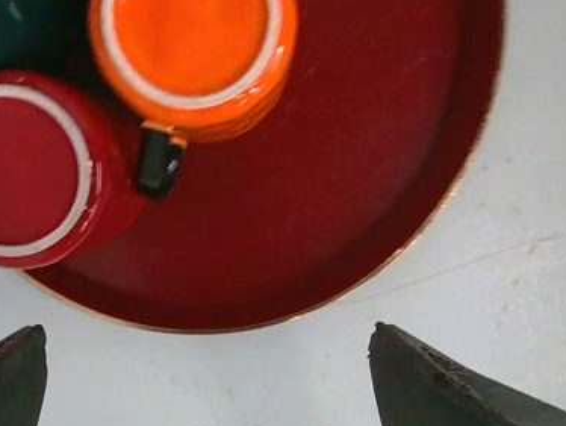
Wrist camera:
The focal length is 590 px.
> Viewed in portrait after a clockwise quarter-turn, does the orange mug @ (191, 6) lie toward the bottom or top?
top
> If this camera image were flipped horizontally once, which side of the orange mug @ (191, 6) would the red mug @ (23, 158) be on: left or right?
right
